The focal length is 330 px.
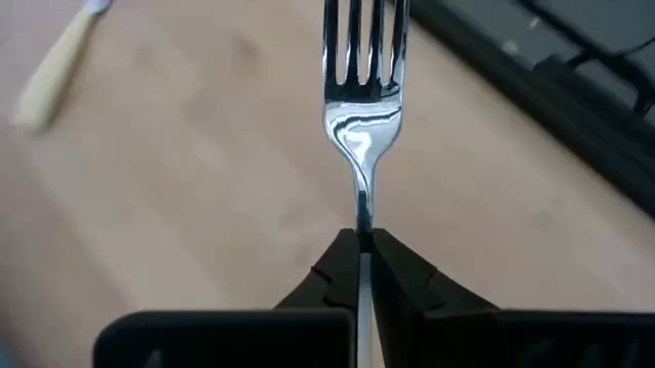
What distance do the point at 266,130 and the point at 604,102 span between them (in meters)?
0.257

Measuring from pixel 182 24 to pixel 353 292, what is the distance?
0.964 feet

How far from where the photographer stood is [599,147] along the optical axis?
0.745 ft

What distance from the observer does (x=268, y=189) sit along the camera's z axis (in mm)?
234

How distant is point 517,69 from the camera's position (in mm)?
249

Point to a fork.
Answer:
[360,92]

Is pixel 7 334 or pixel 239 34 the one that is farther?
pixel 239 34

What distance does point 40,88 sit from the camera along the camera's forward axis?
25.5 centimetres

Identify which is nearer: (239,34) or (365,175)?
(365,175)

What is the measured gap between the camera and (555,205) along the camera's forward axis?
228 millimetres

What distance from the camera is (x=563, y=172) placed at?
0.236 meters

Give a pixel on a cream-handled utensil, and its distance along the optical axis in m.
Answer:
[50,75], 0.259 m

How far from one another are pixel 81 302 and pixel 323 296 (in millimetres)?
225

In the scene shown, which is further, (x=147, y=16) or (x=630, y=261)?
(x=147, y=16)

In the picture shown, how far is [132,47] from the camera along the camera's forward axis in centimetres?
26.9

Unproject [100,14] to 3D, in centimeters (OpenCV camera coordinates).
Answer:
(-19.5, -14.6, 27.9)

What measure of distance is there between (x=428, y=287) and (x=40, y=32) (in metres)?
0.364

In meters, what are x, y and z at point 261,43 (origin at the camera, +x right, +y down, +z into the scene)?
(-0.056, -0.117, 0.271)

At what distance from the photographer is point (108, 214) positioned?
0.229m
